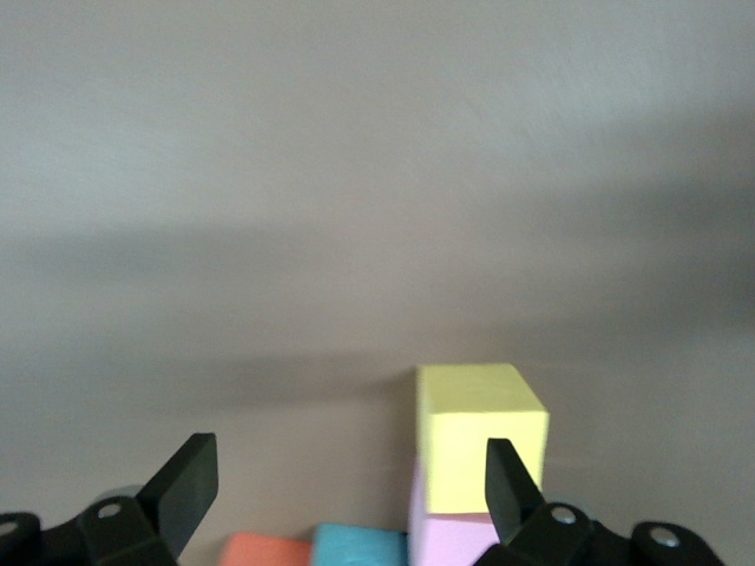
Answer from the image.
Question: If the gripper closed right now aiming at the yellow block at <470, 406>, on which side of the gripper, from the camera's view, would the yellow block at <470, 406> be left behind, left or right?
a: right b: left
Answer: a

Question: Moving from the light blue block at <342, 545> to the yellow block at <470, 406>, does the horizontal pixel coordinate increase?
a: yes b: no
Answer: a

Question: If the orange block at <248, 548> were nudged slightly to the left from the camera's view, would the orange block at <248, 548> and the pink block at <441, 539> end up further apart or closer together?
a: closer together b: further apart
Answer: b

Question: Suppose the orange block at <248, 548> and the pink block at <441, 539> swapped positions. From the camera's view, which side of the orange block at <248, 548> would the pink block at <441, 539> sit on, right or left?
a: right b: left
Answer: b

